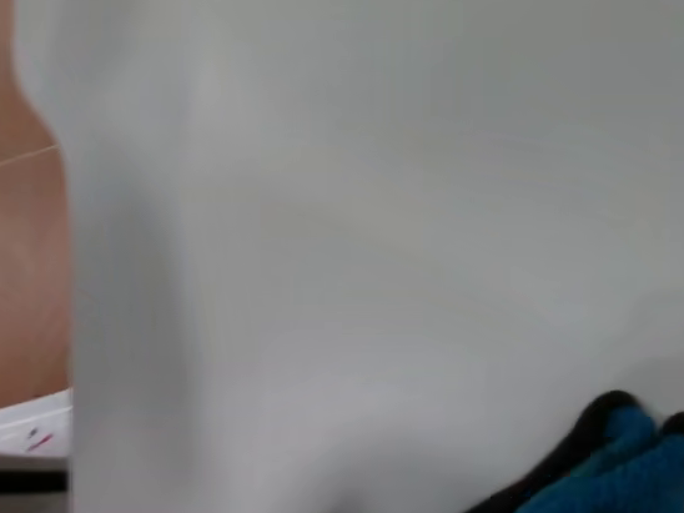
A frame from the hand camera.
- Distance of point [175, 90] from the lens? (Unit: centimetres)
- About 33.8 cm from the camera.
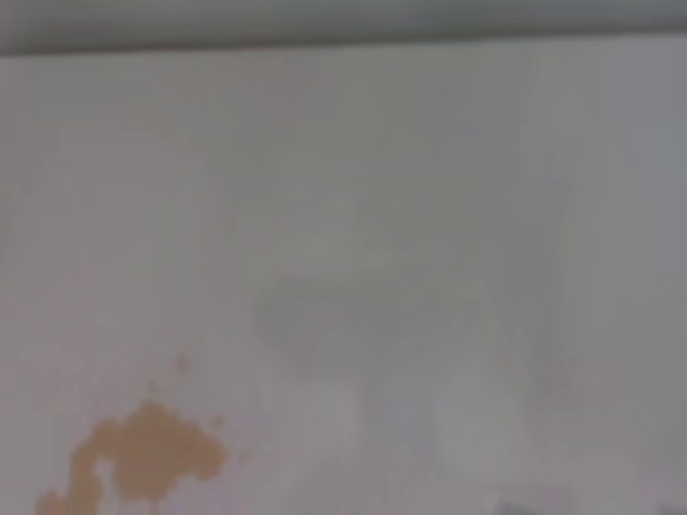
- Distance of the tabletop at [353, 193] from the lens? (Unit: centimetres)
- About 35.7 cm from the camera.
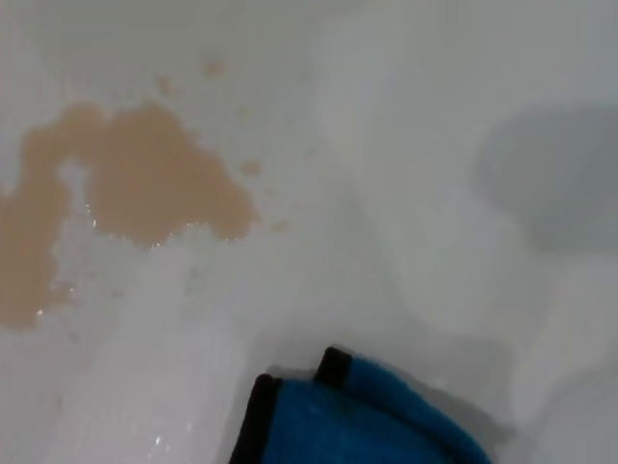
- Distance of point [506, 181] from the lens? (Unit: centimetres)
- About 22.1 cm from the camera.
